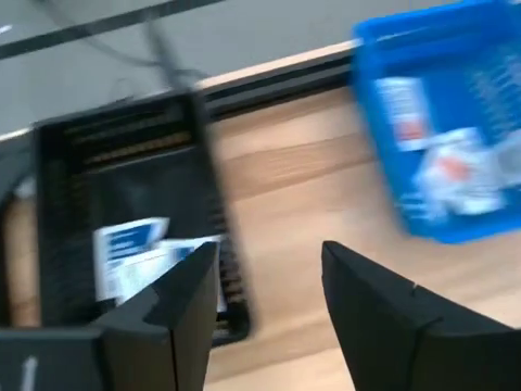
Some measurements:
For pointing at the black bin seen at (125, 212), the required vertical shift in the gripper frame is down.
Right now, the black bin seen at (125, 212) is 16.9cm from the gripper tips.
